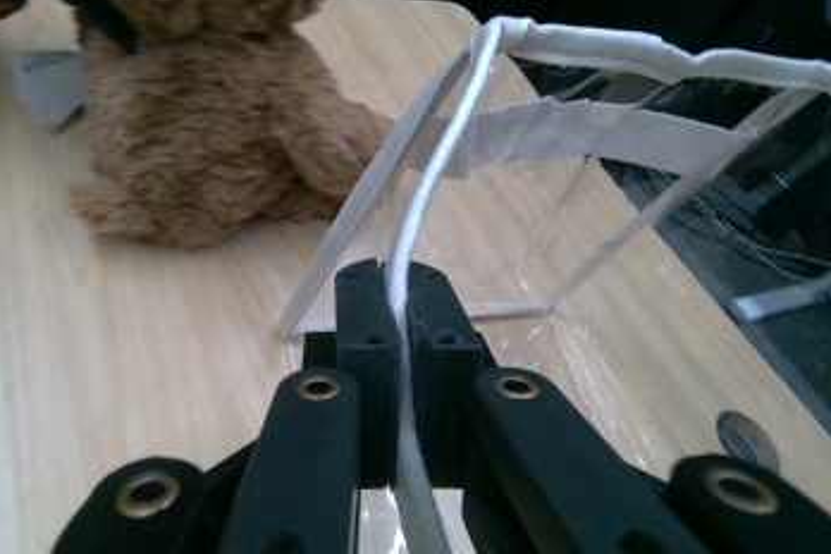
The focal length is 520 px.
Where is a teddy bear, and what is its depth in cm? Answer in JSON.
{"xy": [232, 142], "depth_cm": 25.7}
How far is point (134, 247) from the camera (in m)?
0.313
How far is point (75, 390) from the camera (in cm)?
25.7
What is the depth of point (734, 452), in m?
0.354
